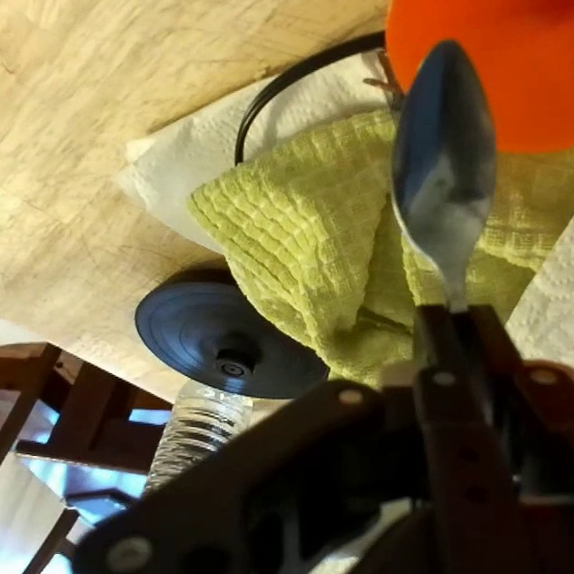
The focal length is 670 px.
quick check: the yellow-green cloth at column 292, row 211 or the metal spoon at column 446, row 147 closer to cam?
the metal spoon
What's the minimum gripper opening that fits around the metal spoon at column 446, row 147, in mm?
24 millimeters
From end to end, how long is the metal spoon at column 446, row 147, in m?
0.059 meters
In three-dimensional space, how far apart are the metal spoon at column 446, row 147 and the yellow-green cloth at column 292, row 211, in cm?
15.6 centimeters
